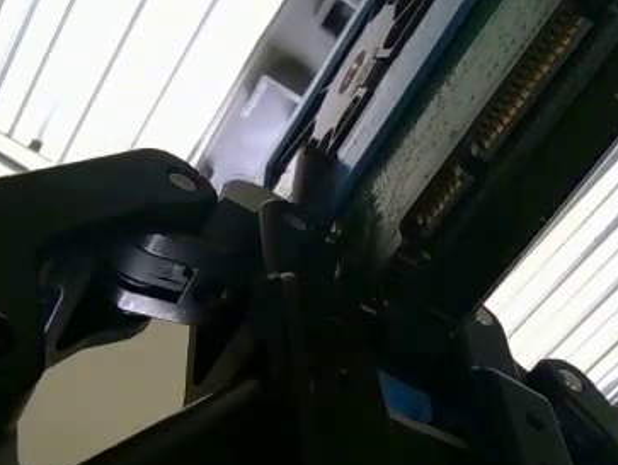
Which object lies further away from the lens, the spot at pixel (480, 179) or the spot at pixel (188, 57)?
spot at pixel (188, 57)
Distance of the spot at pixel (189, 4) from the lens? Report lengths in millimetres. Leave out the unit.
461
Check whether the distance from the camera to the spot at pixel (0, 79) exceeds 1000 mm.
no
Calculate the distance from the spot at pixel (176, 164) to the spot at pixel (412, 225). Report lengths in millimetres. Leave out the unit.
42
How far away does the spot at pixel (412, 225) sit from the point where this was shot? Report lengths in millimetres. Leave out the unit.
114
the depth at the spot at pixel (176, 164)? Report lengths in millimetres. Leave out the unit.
116
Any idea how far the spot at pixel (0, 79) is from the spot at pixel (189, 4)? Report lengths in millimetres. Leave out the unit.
156
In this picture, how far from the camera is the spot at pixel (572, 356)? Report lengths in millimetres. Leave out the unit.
559
